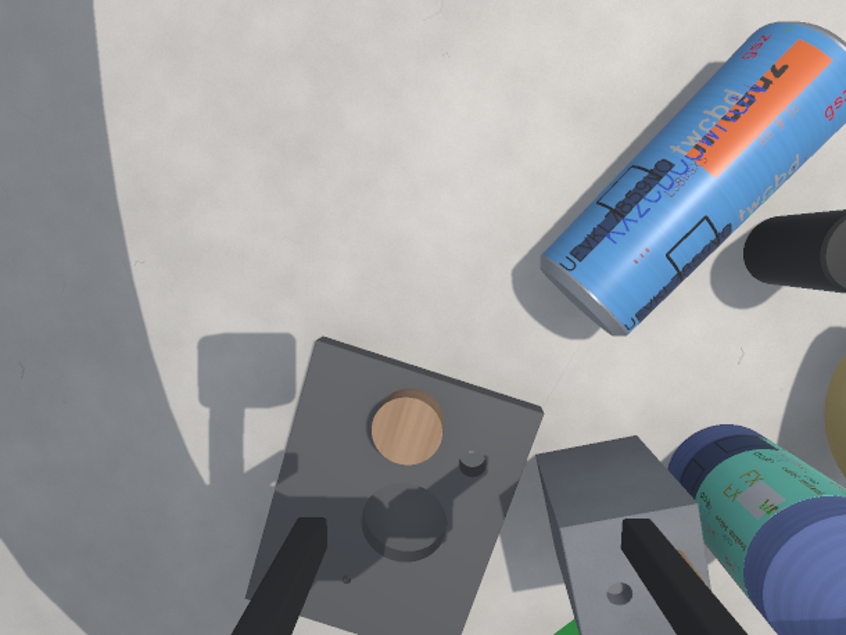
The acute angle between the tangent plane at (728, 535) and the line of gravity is 0 deg.
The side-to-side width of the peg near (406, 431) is 0.03 m.
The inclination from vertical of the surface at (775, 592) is 33 deg.
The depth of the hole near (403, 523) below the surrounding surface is 0.01 m.
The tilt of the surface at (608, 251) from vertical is 66 deg.
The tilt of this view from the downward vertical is 10 deg.
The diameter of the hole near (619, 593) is 0.01 m.
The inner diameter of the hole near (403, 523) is 0.05 m.
